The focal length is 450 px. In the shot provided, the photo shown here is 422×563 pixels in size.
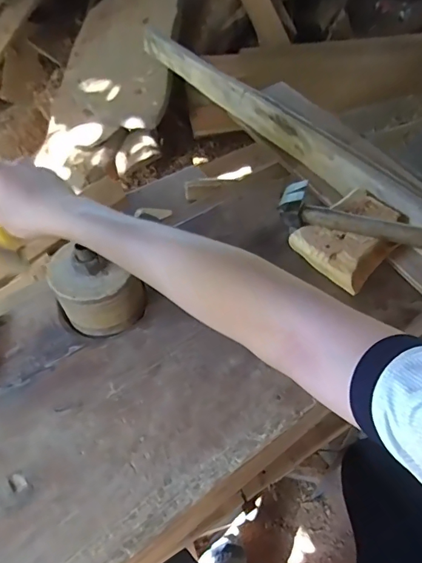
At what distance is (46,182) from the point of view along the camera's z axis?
1.588 ft

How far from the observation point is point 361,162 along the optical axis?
671mm

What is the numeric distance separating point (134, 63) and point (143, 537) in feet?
5.907

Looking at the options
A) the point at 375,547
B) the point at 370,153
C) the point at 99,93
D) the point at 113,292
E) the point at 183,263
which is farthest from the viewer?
the point at 99,93

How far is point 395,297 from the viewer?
0.577 metres

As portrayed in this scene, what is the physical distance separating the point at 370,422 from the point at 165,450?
10.37 inches

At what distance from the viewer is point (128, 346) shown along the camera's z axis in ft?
1.845

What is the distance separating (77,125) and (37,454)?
4.738 ft

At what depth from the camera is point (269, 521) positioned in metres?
1.064

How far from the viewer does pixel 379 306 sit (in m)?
0.583

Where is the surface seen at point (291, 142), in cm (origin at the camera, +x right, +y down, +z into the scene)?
(13.2, -21.8, 74.3)

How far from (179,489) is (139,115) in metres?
1.492

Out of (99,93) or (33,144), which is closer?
(99,93)

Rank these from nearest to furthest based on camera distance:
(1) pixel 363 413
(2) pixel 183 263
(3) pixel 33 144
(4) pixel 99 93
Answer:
(1) pixel 363 413 → (2) pixel 183 263 → (4) pixel 99 93 → (3) pixel 33 144

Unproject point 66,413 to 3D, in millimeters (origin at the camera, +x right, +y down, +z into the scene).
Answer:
(-162, 151, 510)

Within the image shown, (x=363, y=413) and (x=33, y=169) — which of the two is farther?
(x=33, y=169)

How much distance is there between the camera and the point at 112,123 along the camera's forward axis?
5.648 feet

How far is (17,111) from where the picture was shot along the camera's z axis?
2.180m

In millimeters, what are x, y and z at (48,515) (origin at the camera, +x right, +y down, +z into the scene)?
(-164, 236, 442)

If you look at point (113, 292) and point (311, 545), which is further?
point (311, 545)

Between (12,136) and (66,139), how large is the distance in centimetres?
53.1

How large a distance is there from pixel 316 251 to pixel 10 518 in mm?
463

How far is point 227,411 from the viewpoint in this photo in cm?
49.5
